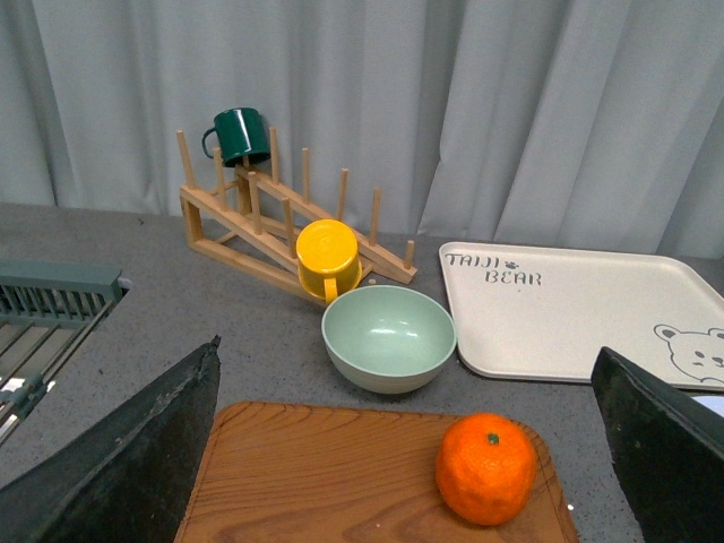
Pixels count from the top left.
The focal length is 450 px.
Operator: Could you estimate how far the spot at pixel (x=276, y=515) is from the camera?
Robot: From where the picture was taken, the spot at pixel (x=276, y=515) is about 34.2 cm away.
Operator: Can you tell if the spot at pixel (x=632, y=126) is more than 100 cm away from the camera? Yes or no?
Robot: no
Operator: how far is it the spot at pixel (x=632, y=126) to the spot at pixel (x=216, y=24)
Robot: The spot at pixel (x=632, y=126) and the spot at pixel (x=216, y=24) are 59.3 cm apart.
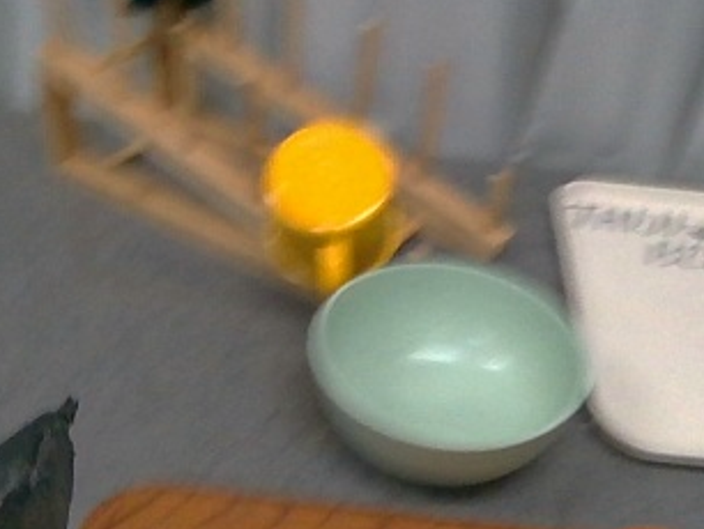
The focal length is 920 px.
Operator: Could you estimate how far the spot at pixel (x=247, y=5) is from the camera?
Robot: From where the picture was taken, the spot at pixel (x=247, y=5) is about 69.6 cm away.
Operator: Can you tell if the spot at pixel (x=3, y=217) is more than 40 cm away from the camera? Yes or no?
Robot: yes
Operator: how far is it the spot at pixel (x=626, y=120) to the spot at pixel (x=104, y=514)
Robot: The spot at pixel (x=626, y=120) and the spot at pixel (x=104, y=514) are 49.5 cm apart.
